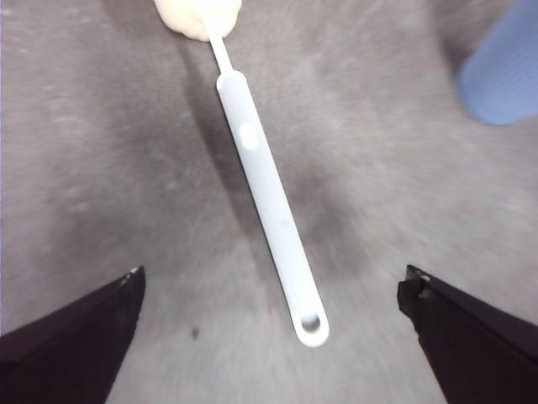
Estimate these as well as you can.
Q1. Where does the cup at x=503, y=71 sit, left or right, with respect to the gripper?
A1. right

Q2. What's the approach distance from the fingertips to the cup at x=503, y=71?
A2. 5.4 in

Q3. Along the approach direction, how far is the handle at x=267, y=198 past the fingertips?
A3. 3.8 in

